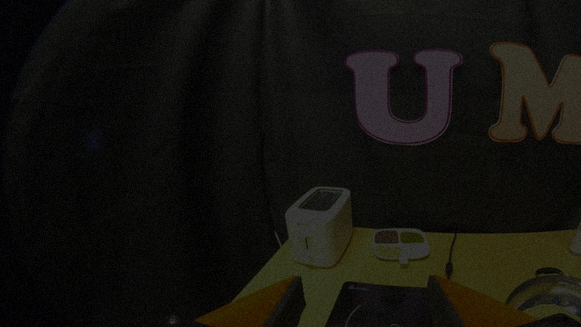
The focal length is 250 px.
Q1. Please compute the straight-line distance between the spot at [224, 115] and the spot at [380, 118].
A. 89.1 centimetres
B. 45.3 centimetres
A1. B

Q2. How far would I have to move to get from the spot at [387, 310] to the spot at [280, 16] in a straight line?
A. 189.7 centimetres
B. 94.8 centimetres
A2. B

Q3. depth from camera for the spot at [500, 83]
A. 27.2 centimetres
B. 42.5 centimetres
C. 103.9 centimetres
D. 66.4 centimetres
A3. B

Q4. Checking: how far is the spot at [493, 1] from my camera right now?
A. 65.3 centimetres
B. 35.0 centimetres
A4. B

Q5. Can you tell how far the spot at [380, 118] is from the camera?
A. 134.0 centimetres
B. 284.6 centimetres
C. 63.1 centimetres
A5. C

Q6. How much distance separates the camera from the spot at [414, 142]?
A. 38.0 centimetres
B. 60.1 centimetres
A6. B

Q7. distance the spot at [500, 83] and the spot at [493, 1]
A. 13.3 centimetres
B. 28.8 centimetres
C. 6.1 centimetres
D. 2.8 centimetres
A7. B

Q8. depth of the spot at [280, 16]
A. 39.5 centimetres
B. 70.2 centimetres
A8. B

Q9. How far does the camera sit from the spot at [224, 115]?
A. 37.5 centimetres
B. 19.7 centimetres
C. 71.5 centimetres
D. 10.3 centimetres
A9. C

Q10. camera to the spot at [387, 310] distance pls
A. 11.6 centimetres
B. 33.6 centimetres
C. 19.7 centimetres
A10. B

